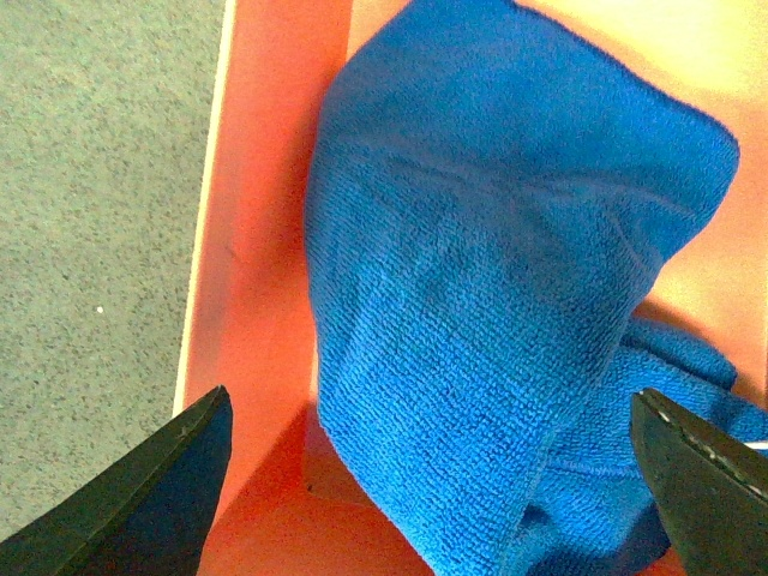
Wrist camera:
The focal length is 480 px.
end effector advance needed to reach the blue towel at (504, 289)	6.1 cm
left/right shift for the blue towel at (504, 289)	right by 3.1 cm
